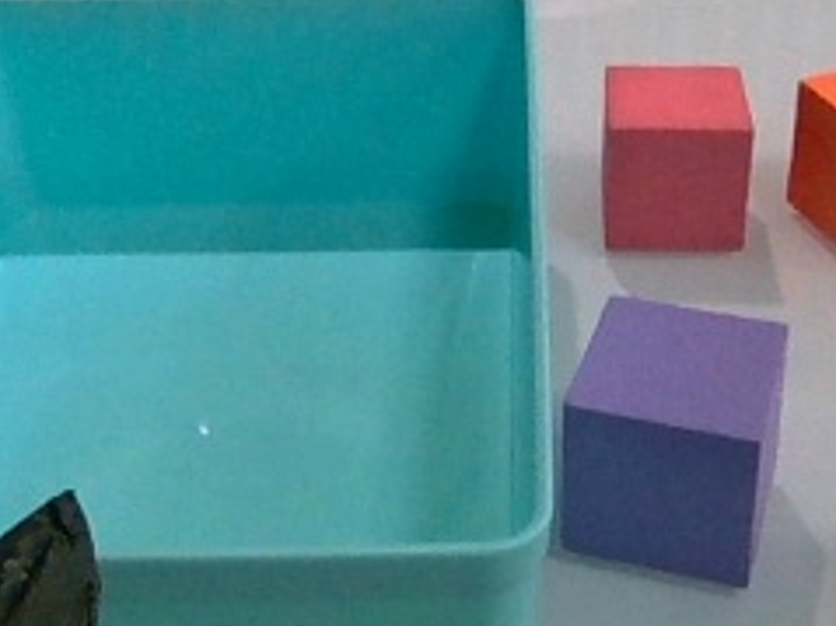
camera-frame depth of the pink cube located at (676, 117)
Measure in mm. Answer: ~564 mm.
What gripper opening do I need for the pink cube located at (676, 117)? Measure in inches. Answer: ~2.3 in.
